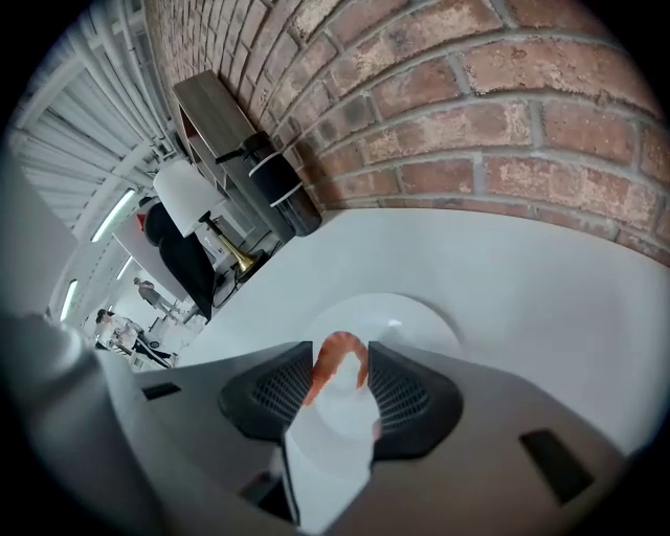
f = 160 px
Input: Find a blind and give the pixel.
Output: not in this picture
Input: How far into the scene is the round white plate, counting from the camera (m)?
Output: 0.124
Input: How far are the surface at column 225, row 313 and the surface at column 302, row 187 from each other (m)?
Output: 0.341
Input: What's the depth of the curled orange shrimp in this frame (m)?
Output: 0.110
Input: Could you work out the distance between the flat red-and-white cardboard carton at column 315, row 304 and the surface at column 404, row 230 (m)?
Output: no flat red-and-white cardboard carton visible
Input: Where in the image can you see the black cylinder?
Output: column 281, row 188
